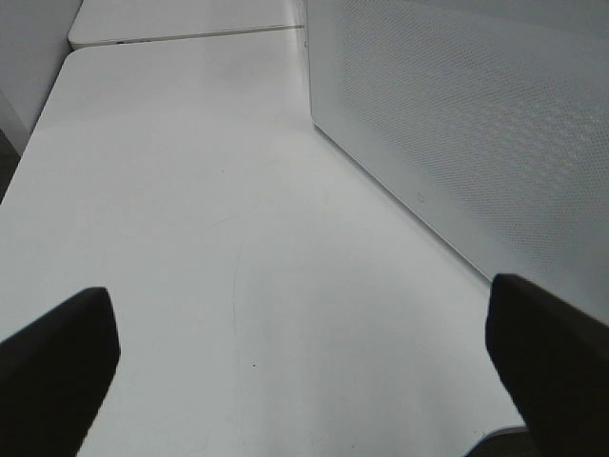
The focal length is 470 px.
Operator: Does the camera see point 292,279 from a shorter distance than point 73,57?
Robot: Yes
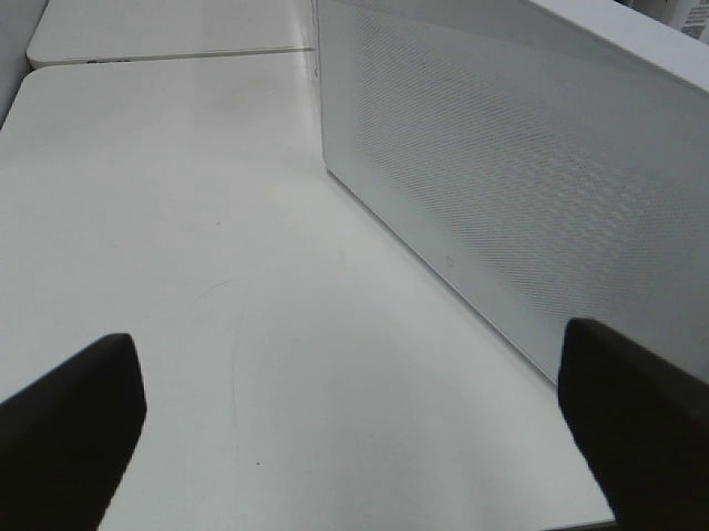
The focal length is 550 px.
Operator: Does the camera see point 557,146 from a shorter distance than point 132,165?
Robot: Yes
